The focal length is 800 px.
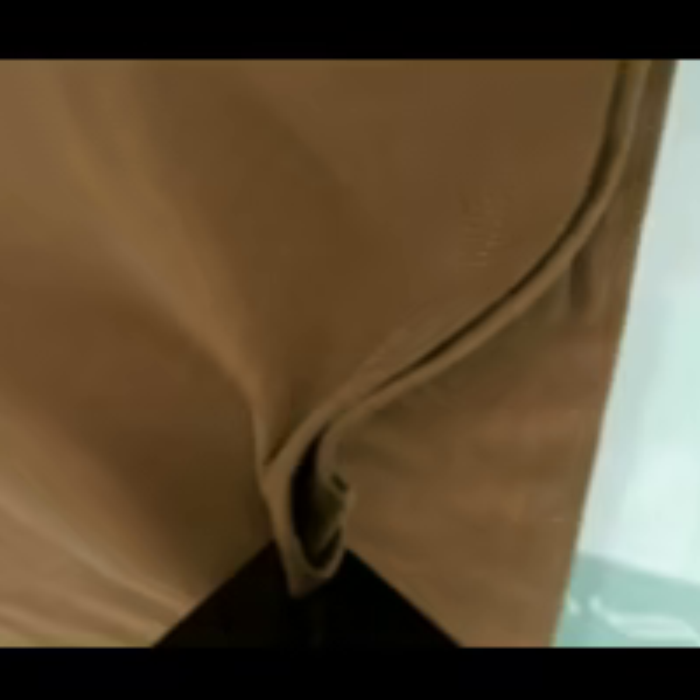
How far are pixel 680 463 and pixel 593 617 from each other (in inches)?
2.35

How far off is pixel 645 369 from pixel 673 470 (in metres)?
0.030

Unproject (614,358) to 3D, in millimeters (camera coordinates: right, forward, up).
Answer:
(70, 218, -3)

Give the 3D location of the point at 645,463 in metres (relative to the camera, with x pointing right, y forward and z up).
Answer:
(0.081, 0.224, -0.031)

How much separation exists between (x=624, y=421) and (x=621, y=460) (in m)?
0.012

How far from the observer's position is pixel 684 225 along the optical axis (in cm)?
20.3

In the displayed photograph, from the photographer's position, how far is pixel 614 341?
21.6 centimetres

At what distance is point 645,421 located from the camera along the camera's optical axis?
0.221m

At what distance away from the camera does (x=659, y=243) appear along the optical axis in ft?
0.676

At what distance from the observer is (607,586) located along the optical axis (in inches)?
9.48

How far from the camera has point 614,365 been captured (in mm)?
219

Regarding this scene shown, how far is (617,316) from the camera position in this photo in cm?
21.4

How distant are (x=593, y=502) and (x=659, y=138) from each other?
0.328 feet

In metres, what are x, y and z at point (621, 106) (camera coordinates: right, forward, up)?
(0.063, 0.197, 0.057)

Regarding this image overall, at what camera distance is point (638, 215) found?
8.01 inches

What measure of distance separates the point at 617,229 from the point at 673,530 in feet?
0.282

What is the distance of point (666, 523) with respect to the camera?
227 millimetres
